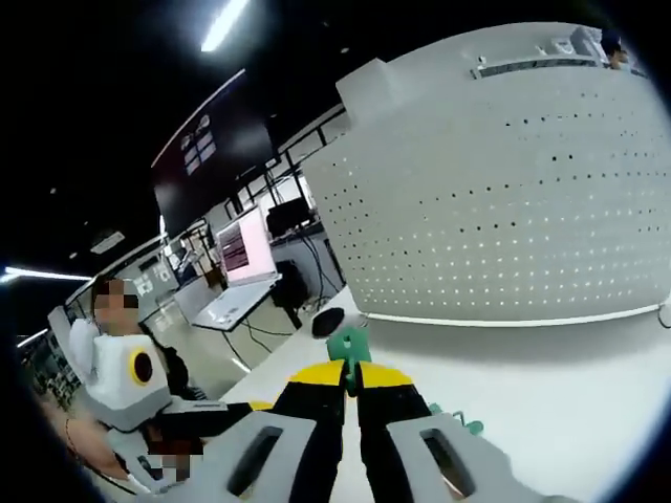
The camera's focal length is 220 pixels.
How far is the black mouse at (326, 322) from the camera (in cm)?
54.2
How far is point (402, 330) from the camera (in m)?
0.416
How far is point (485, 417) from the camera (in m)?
0.178
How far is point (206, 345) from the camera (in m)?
2.504
